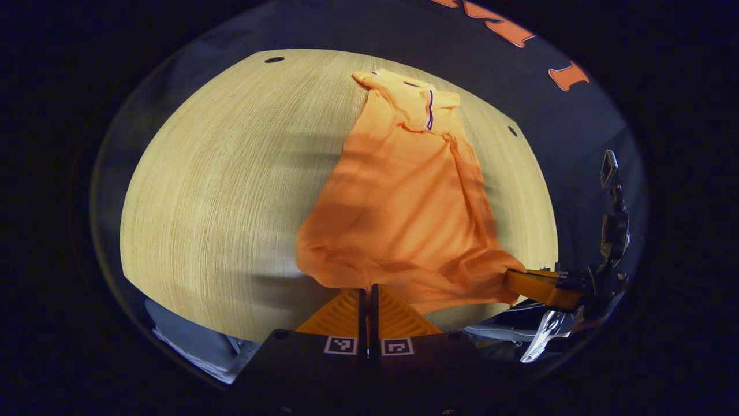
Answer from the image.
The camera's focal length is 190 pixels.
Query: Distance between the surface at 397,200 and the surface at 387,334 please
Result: Roughly 0.174 metres in a straight line.
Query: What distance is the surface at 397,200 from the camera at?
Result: I'd estimate 0.224 metres.
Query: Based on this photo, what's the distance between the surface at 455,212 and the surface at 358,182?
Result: Roughly 0.146 metres in a straight line.
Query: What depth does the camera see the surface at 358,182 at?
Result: I'd estimate 0.215 metres.
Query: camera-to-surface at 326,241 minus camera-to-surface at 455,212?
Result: -0.066 metres, approximately.
